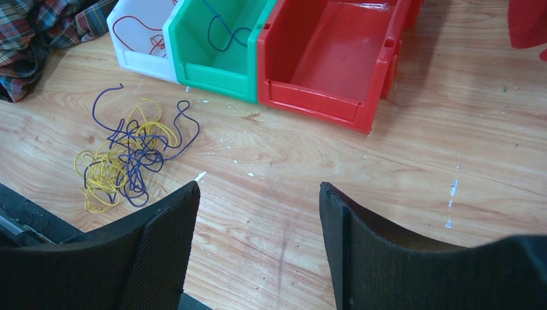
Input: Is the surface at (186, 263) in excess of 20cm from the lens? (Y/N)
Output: N
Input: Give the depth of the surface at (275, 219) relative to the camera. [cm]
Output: 27.8cm
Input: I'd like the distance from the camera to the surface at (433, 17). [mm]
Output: 296mm
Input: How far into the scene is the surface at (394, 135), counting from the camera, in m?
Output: 0.267m
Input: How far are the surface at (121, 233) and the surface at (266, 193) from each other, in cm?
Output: 21.6cm
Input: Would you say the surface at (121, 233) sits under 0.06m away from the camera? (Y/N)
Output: N
